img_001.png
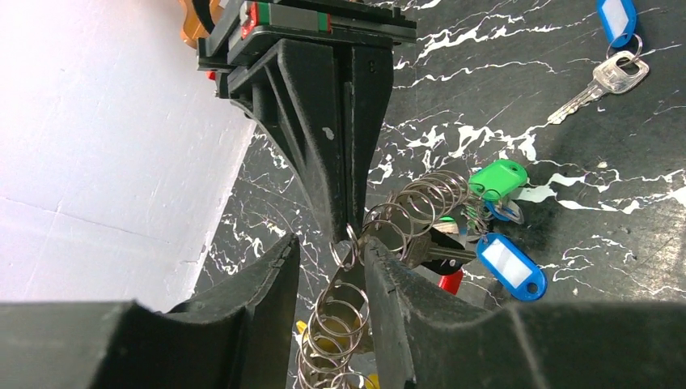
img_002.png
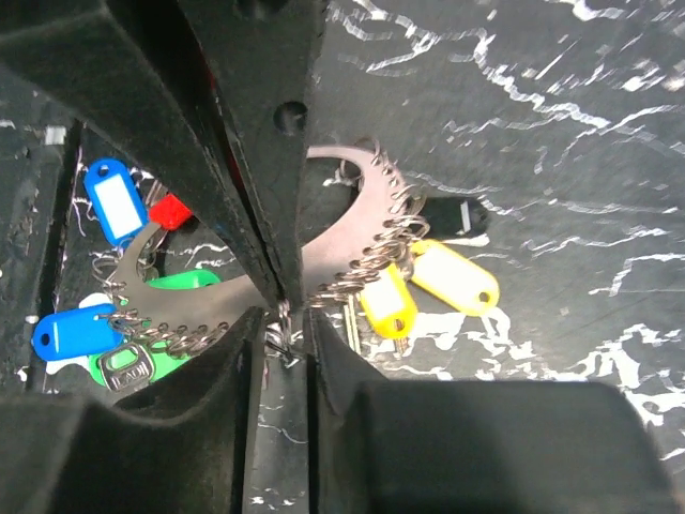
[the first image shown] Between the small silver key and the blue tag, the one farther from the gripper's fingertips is the small silver key.
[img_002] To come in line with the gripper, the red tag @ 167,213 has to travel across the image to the right.
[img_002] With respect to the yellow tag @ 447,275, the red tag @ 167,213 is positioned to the left in the frame.
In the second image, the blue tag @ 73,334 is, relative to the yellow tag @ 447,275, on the left.
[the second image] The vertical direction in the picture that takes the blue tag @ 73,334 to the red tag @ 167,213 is up.
